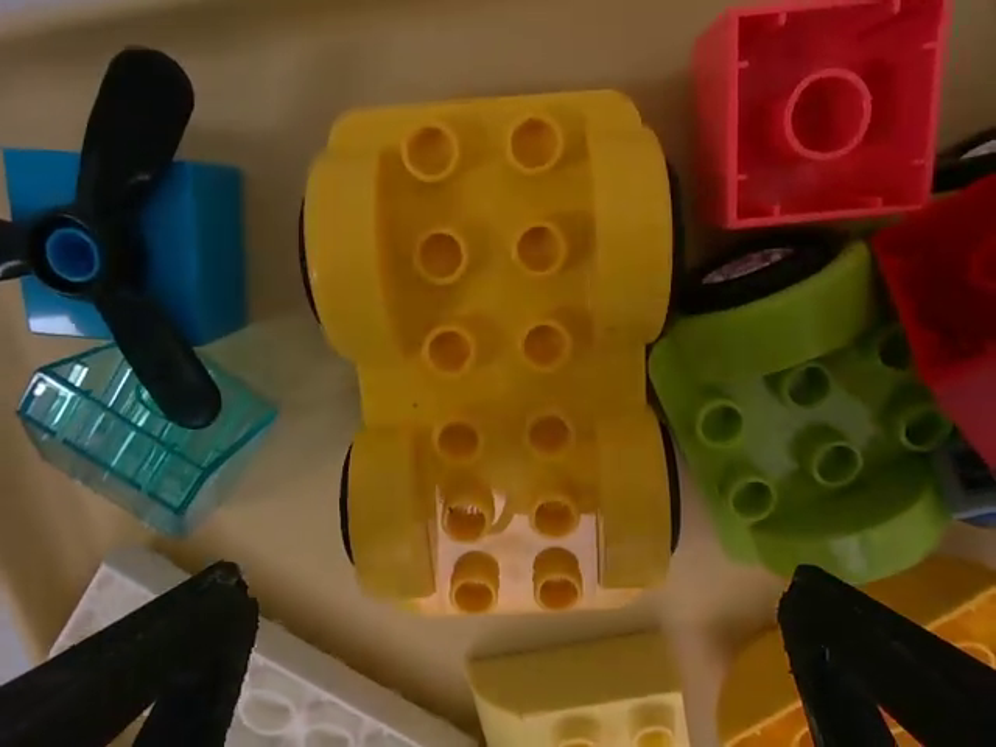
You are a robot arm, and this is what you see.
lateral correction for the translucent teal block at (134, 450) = left
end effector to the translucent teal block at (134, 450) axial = 2.0 cm
